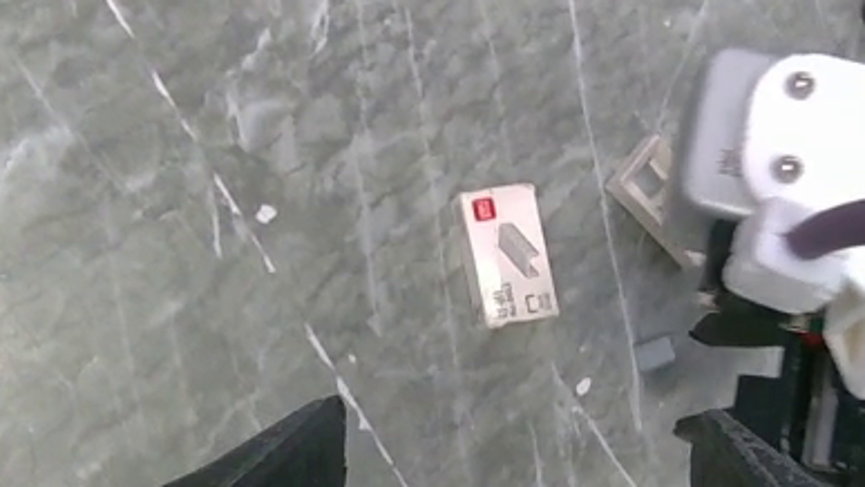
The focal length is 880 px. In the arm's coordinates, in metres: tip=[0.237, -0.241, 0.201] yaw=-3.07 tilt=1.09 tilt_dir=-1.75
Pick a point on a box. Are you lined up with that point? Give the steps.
Box: pixel (501, 233)
Going straight down, the gripper lands at: (311, 436)
Offset right in the picture ≈ 0.063 m
Offset up in the picture ≈ 0.079 m
Picture right, in the arm's axes = (cos(yaw), sin(yaw)) = (cos(-3.07), sin(-3.07)) = (-0.997, -0.072)
Picture up, in the arm's axes = (-sin(yaw), cos(yaw)) = (0.072, -0.997)
Move = offset right * picture right + offset up * picture up = 0.063 * (-0.997, -0.072) + 0.079 * (0.072, -0.997) = (-0.057, -0.083) m
New position = tip + move = (0.237, -0.241) + (-0.057, -0.083) = (0.180, -0.324) m
Distance to move = sqrt((-0.057)^2 + (-0.083)^2) = 0.101 m
Lined up (within 0.02 m)? 0.101 >= 0.02, so no
